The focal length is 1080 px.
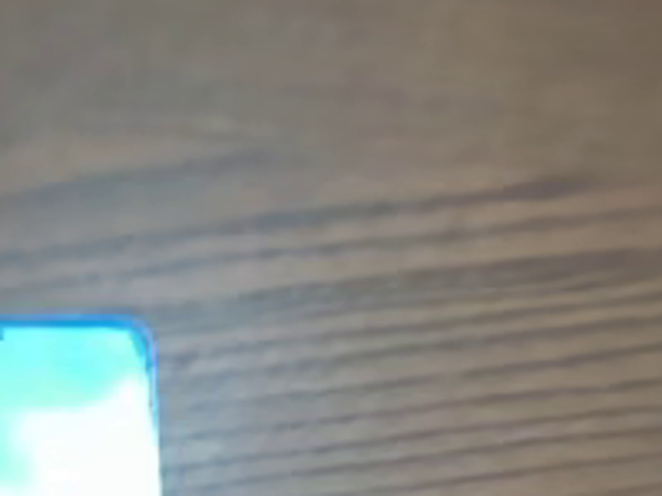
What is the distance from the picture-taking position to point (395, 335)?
30.4 cm

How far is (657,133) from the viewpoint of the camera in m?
0.358

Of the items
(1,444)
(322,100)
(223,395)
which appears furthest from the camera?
(322,100)

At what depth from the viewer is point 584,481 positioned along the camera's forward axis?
31.1cm

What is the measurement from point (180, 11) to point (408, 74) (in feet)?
0.231

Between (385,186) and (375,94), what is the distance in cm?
2.9

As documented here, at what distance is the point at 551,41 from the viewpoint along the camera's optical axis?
13.91 inches

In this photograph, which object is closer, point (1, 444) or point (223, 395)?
point (1, 444)

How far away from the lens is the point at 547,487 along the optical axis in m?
0.306

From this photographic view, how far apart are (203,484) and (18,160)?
0.097 metres

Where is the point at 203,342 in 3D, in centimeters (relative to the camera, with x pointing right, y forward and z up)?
(-3.4, 28.3, -2.5)

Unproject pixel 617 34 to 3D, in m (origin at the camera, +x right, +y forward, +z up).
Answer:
(0.094, 0.364, 0.069)

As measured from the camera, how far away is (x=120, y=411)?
0.262m

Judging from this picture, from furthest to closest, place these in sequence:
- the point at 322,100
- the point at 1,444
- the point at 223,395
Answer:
the point at 322,100 > the point at 223,395 > the point at 1,444

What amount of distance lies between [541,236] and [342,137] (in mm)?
68

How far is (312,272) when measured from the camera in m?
0.300

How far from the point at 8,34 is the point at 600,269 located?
186 millimetres

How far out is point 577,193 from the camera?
0.340 m

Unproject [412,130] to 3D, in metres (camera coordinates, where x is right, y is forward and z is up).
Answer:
(0.024, 0.325, 0.034)

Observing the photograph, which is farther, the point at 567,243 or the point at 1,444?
the point at 567,243

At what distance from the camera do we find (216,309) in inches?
11.30
